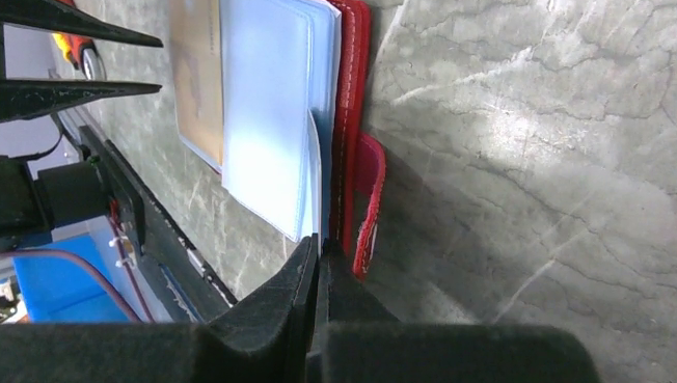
Query: nearer the camera? the spot at (654, 368) or the spot at (154, 138)
1) the spot at (654, 368) 2) the spot at (154, 138)
Result: 1)
Query: Judging from the image, how far is the spot at (324, 236) from the spot at (218, 9)?
1) 6.9 cm 2) 10.8 cm
Result: 2)
Query: If you measured from the camera, would the spot at (324, 236) or the spot at (213, 293) be closer?
1) the spot at (324, 236) 2) the spot at (213, 293)
Result: 1)
Query: is the spot at (128, 58) more distant from the lens than the spot at (218, 9)
1) Yes 2) No
Result: 1)
Query: Find the depth of the spot at (71, 21).
1) 21.0 cm 2) 40.4 cm 3) 10.9 cm 4) 5.7 cm
Result: 1)
